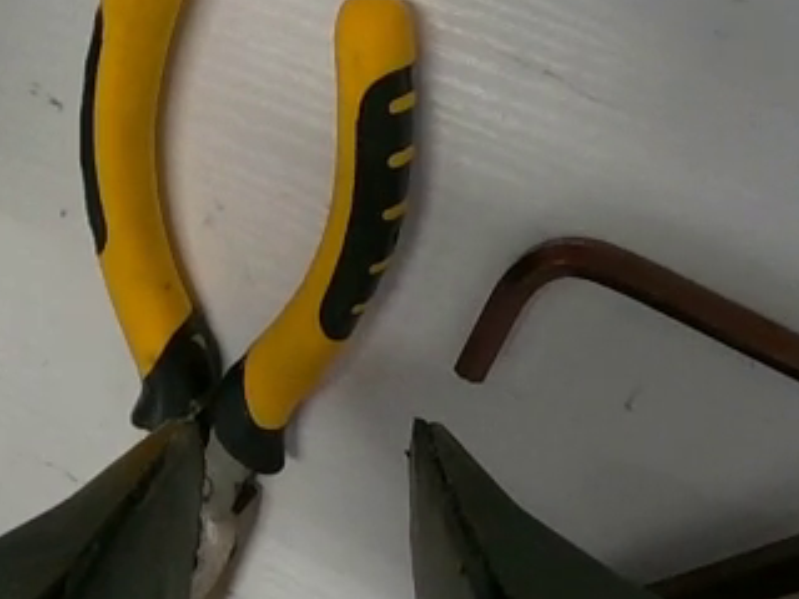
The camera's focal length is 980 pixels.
Operator: Is the arm lined up on the yellow-handled pliers, give or take 2 centimeters? (Y/N)
Robot: N.
Operator: how far in front of the tool tip is the yellow-handled pliers, along the approach
(in centimetres) Number only.
Robot: 2.7
